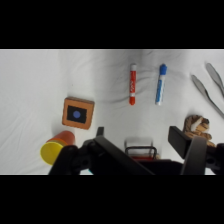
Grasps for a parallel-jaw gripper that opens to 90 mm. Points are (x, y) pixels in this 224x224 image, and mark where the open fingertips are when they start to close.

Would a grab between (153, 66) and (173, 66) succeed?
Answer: No

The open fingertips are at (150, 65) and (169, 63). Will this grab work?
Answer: No

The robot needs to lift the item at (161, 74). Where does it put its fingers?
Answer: [[151, 86], [170, 86]]

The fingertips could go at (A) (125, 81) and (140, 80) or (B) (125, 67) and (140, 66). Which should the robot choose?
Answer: A

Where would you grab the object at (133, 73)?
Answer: [[126, 85], [138, 85]]

